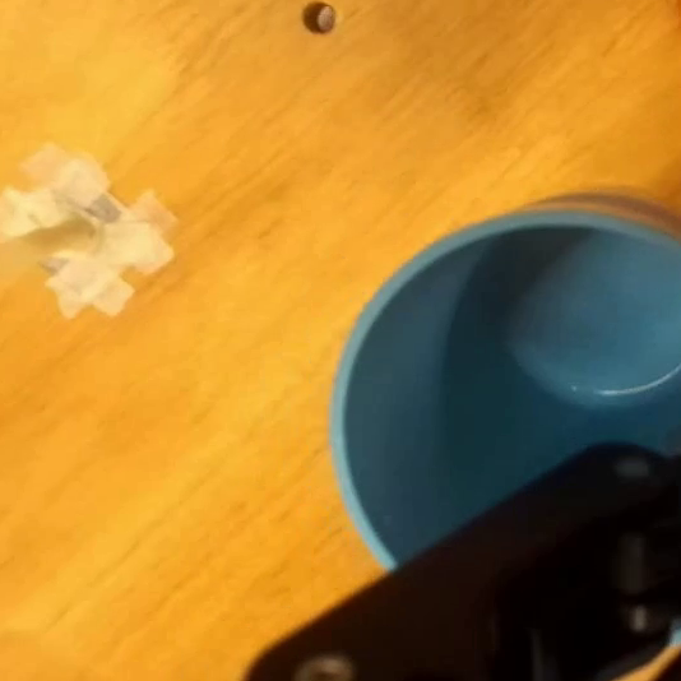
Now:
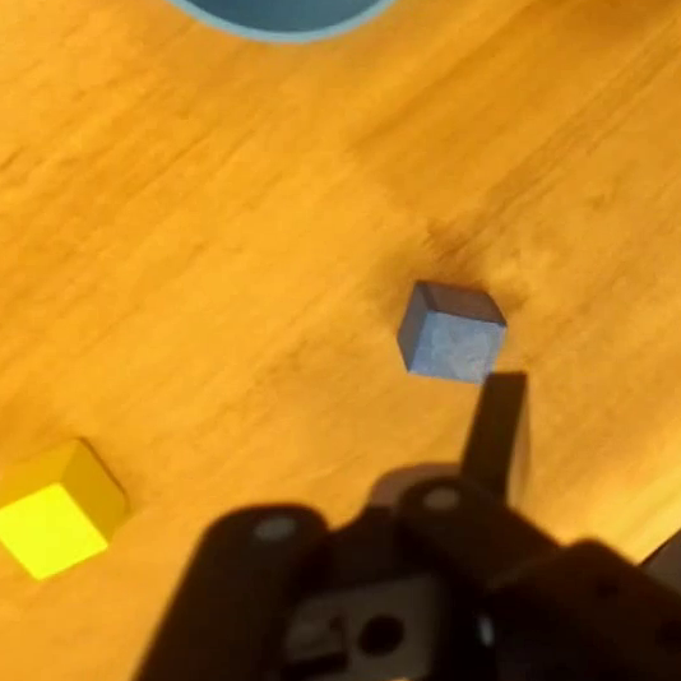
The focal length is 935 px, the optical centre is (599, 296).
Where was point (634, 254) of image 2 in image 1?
out of view
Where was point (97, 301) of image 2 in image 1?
hidden
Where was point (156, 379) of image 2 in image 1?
hidden
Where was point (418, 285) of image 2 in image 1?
out of view
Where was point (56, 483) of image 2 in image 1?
hidden
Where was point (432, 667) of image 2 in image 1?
on the gripper
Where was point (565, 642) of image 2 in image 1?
on the gripper
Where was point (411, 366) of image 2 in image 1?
out of view
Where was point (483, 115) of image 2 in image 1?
out of view
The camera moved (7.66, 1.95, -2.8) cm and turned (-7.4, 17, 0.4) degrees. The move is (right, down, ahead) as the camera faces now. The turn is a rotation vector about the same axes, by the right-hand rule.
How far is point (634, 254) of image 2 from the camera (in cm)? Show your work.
Same point in image 1: out of view, so can't triangulate
Depth ~ 42.0 cm
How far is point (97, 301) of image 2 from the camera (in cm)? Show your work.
Same point in image 1: hidden, so can't triangulate
Depth ~ 34.8 cm
